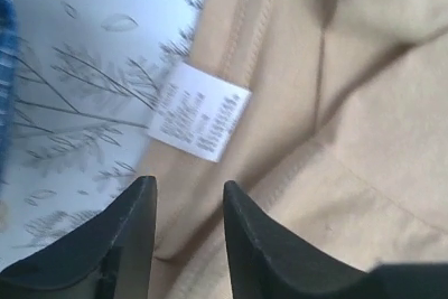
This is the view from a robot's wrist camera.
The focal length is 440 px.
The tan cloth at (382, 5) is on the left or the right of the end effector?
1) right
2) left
1
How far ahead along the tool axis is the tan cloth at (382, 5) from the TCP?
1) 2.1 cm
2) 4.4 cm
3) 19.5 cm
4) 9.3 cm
2
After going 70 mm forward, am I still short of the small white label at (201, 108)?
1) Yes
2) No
2
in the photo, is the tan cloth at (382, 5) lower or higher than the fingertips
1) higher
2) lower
1
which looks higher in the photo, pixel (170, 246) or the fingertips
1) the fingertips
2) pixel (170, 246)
1
